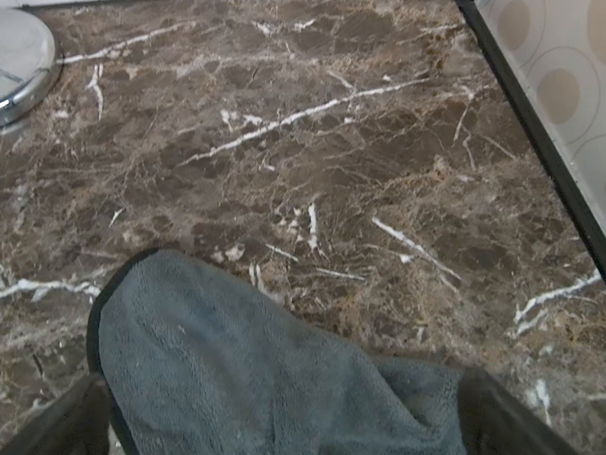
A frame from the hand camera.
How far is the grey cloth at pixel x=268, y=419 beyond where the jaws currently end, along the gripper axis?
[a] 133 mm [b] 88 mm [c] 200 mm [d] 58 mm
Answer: [b] 88 mm
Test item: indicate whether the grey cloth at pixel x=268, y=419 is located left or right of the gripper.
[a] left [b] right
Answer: [a] left
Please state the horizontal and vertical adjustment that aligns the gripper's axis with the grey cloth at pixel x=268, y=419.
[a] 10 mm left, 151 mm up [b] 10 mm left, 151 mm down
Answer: [b] 10 mm left, 151 mm down
